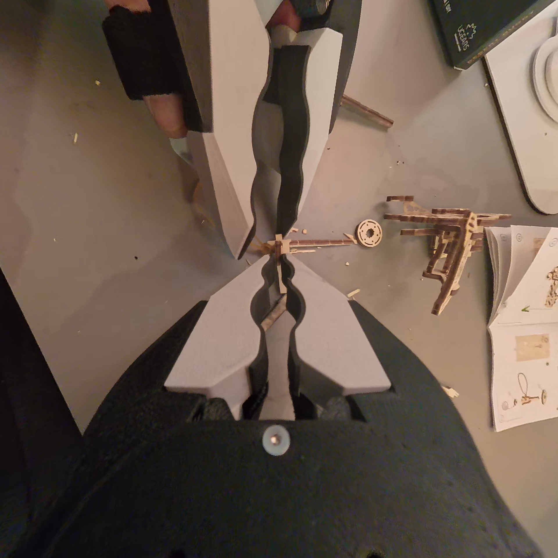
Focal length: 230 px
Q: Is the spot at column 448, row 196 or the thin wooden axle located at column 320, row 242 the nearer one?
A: thin wooden axle located at column 320, row 242
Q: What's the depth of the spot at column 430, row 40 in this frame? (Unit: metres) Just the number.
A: 0.198
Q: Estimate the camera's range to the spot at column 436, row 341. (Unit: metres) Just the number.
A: 0.191
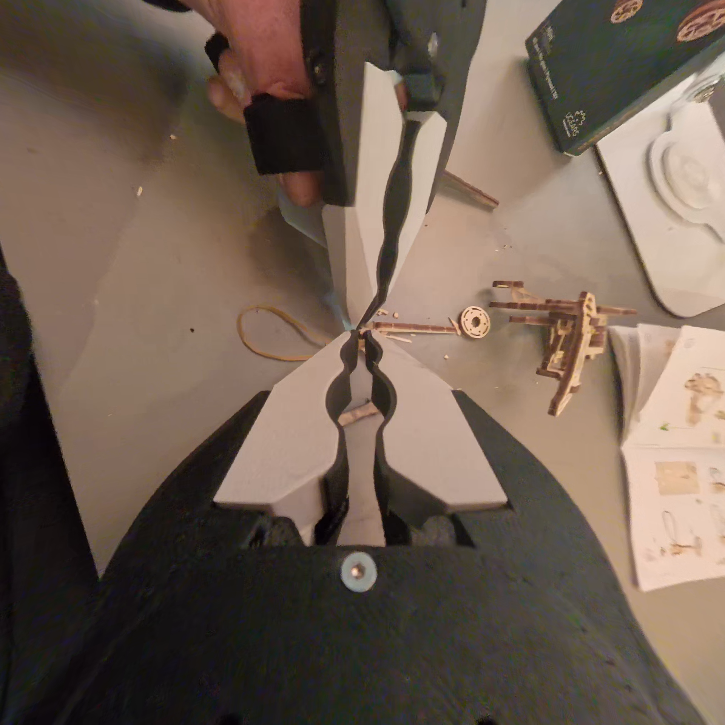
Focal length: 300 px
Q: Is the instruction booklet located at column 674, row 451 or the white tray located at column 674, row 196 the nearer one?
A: instruction booklet
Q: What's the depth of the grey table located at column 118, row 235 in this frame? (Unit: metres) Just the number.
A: 0.149
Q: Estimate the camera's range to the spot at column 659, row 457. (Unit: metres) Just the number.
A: 0.214
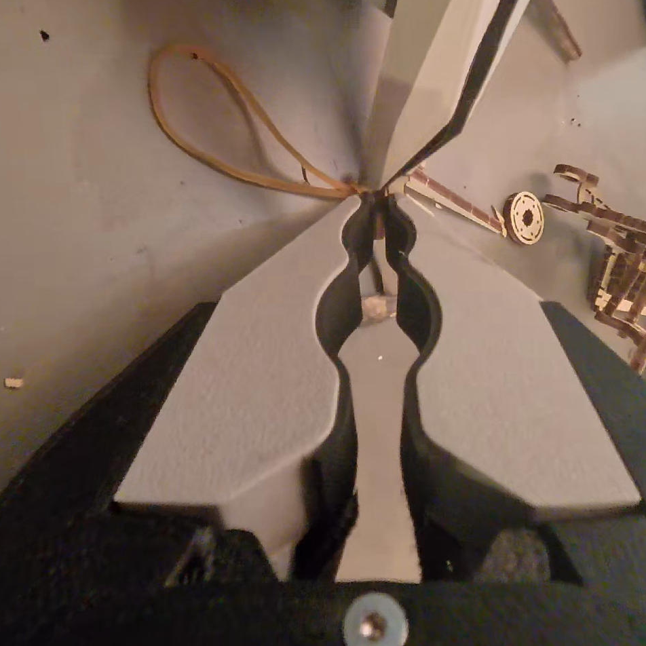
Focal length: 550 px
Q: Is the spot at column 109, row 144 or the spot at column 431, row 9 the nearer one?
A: spot at column 431, row 9
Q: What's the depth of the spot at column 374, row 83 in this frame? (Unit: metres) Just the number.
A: 0.164
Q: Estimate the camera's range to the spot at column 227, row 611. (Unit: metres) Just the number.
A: 0.056
